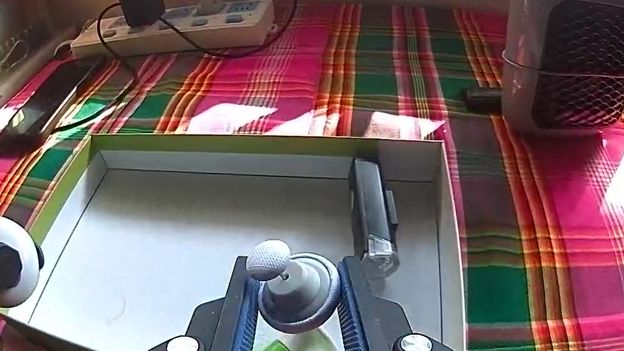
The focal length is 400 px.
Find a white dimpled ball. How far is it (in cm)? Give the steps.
Location: (268, 259)
Edges: (256, 279), (280, 241)
Size in pixels = √((280 - 256)² + (279 - 241)²) = 45 px
Actual size ≈ 1.2 cm
Distance from the camera = focal length × actual size / size in pixels = 400 × 1.2 / 45 = 10.7 cm
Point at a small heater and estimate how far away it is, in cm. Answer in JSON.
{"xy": [576, 17], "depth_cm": 19.4}
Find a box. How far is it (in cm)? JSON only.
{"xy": [141, 229], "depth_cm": 24.3}
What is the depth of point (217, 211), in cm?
24.8
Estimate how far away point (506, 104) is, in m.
0.26
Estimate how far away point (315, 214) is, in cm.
23.9
